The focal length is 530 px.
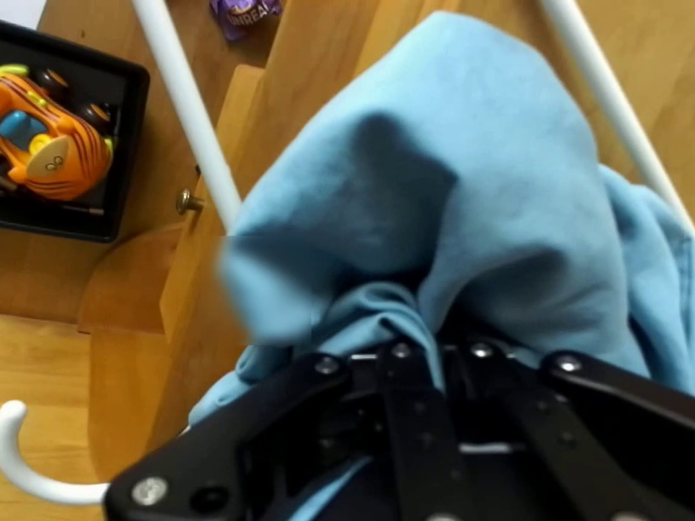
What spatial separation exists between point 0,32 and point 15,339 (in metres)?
0.28

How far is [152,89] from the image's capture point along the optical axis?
1.668 feet

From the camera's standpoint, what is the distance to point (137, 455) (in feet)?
1.34

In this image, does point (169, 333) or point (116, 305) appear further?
point (116, 305)

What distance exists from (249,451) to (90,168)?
43.8cm

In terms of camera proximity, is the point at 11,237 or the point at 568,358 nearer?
the point at 568,358

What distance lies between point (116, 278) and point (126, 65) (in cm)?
21.7

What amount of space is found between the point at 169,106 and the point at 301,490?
0.49 meters

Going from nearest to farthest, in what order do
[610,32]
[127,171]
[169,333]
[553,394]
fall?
1. [553,394]
2. [610,32]
3. [169,333]
4. [127,171]

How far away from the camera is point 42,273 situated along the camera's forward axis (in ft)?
1.75

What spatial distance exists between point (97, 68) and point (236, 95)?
189mm

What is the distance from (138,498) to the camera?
82mm

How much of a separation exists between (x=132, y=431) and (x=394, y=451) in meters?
0.41

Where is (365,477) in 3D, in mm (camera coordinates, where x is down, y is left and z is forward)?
(37, -3, 91)

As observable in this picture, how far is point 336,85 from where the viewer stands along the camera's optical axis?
0.19 meters

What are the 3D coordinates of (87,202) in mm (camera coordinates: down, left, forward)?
(-56, 251, 502)

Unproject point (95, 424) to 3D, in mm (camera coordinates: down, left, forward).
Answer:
(139, 212, 437)

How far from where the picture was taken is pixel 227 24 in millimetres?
512

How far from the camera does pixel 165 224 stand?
0.56 m

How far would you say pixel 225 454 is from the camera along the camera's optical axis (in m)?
0.09

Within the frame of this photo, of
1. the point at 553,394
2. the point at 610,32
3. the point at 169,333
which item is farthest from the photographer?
the point at 169,333

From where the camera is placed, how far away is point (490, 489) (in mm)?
89

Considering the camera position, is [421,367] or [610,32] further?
[610,32]
